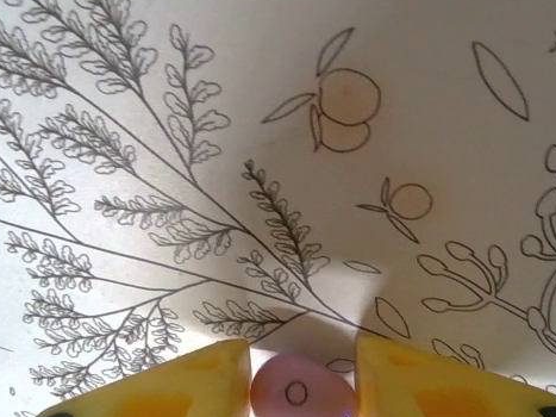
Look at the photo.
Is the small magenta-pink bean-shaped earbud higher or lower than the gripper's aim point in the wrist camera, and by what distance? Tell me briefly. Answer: Estimate: 0.5 centimeters down.
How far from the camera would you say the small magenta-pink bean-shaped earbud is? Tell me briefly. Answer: About 9.0 centimeters from the camera.
